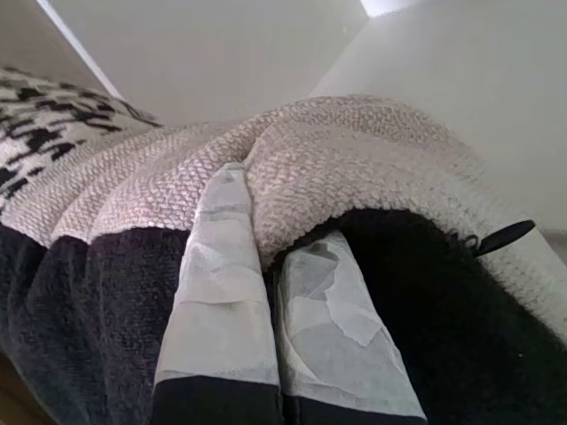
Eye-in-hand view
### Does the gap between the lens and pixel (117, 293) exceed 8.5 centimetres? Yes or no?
Yes

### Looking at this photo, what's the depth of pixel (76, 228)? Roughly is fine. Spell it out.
Eighteen centimetres

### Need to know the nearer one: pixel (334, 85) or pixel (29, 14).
Pixel (29, 14)

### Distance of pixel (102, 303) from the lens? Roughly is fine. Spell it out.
Sixteen centimetres

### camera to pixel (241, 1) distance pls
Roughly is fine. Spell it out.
Seventy-seven centimetres

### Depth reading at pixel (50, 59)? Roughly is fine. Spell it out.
Sixty-two centimetres

